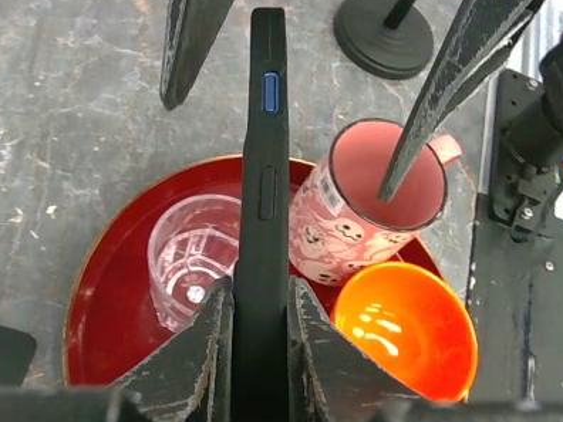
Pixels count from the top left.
**Question:** How far is the spot at x=489, y=222 from me, looking through this camera?
**Answer:** approx. 537 mm

**Question:** ok so the spot at x=218, y=172 and the spot at x=421, y=40, which one is further away from the camera in this shot
**Answer:** the spot at x=421, y=40

**Question:** I'm wondering how far the spot at x=452, y=372 is from the spot at x=101, y=19.
**Answer:** approx. 425 mm

**Question:** What's the distance to the spot at x=452, y=372 from the camera position?
**Answer:** approx. 399 mm

**Question:** Estimate how far the spot at x=421, y=40 lies from the spot at x=250, y=115 in the physical scene.
**Answer:** approx. 496 mm

